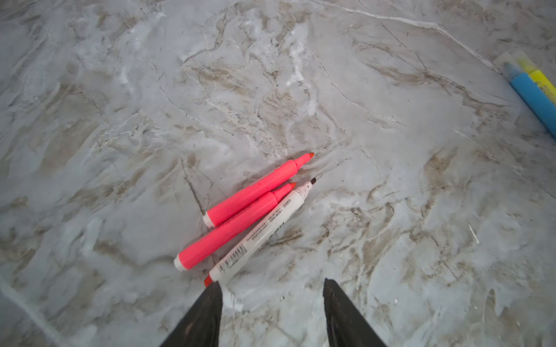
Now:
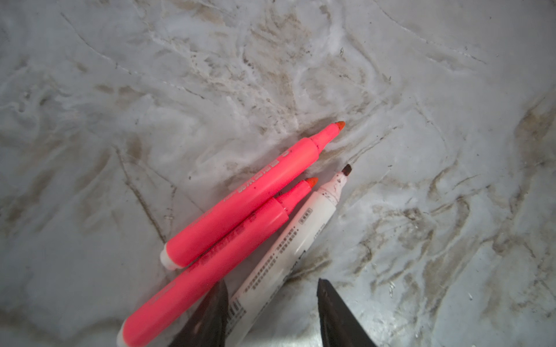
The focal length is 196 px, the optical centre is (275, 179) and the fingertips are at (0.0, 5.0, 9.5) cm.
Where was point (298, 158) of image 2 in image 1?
[285, 171]
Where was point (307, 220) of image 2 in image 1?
[287, 205]
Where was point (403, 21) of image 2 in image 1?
[354, 100]
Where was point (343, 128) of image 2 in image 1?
[313, 156]
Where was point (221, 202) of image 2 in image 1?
[238, 192]
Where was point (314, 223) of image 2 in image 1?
[291, 208]
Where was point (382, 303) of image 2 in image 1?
[334, 264]
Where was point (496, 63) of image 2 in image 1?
[412, 126]
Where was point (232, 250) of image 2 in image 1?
[243, 217]
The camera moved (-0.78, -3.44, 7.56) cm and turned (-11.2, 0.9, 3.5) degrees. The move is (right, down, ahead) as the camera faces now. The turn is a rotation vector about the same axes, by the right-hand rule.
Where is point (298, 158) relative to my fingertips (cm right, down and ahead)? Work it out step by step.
Match in image 1: (285, 171)
Lens distortion: small
Corrected for the turn = (285, 171) rotated by (11.2, -0.9, -3.5) degrees = (280, 131)
Shift in y = 131 − 158 = -27 px
Pixels from centre = 131 − 179 = -48 px
Depth = (focal length × move down − pixels from centre × move ahead) / shift = (196 × (-3.44) − (-48) × 7.56) / (-27) = (-674.24 − (-362.88)) / (-27) = -311.36 / (-27) = 11.5 cm
Right of the camera = (x − centre x) × depth / focal length = (298 − 275) × 11.5 / 196 = 1.3 cm
Down from the camera = (y − centre y) × depth / focal length = (158 − 179) × 11.5 / 196 = -1.2 cm
Offset = (right, down, depth) − fingertips = (1.3, -1.2, 11.5) − (0.0, 5.0, 9.5) = (1.3, -6.2, 2.0) cm
If I closed now, would that point be between the fingertips? no
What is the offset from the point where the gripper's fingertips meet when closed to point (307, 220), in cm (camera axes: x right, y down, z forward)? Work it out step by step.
Match in image 1: (287, 205)
Lens distortion: small
Corrected for the turn = (287, 205) rotated by (11.2, -0.9, -3.5) degrees = (284, 166)
Shift in y = 166 − 220 = -54 px
Pixels from centre = 166 − 179 = -13 px
Depth = (focal length × move down − pixels from centre × move ahead) / shift = (196 × (-3.44) − (-13) × 7.56) / (-54) = (-674.24 − (-98.28)) / (-54) = -575.96 / (-54) = 10.7 cm
Right of the camera = (x − centre x) × depth / focal length = (307 − 275) × 10.7 / 196 = 1.7 cm
Down from the camera = (y − centre y) × depth / focal length = (220 − 179) × 10.7 / 196 = 2.2 cm
Offset = (right, down, depth) − fingertips = (1.7, 2.2, 10.7) − (0.0, 5.0, 9.5) = (1.7, -2.8, 1.2) cm
If I closed now, would that point be between the fingertips? no
